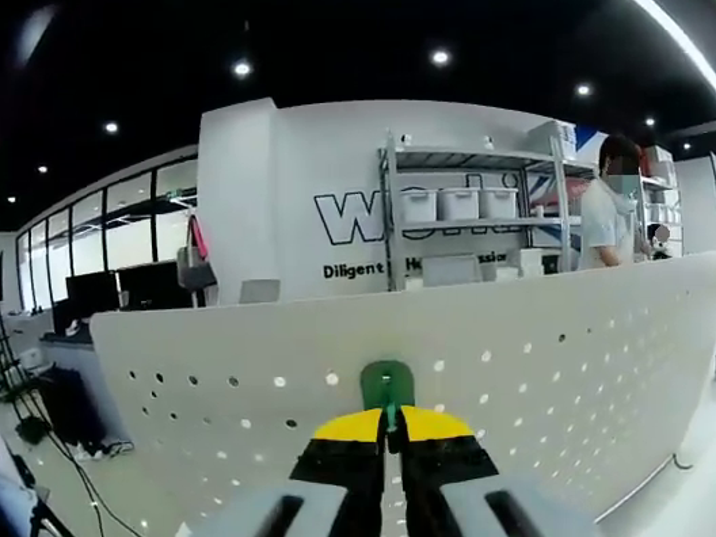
What is the Euclidean distance between pixel (216, 281) and pixel (498, 231)? [m] No need to be exact. Answer in JSON.
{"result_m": 2.6}
What is the Euclidean distance between pixel (240, 381) and pixel (545, 258)? [m] No need to be exact. Answer in JSON.
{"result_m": 3.0}
What is the Euclidean distance between pixel (237, 235) and pixel (434, 41)? [m] No need to be exact. Answer in JSON.
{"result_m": 2.4}
Would you say pixel (434, 41) lies more than 1 m from where the camera is? Answer in JSON.
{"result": true}
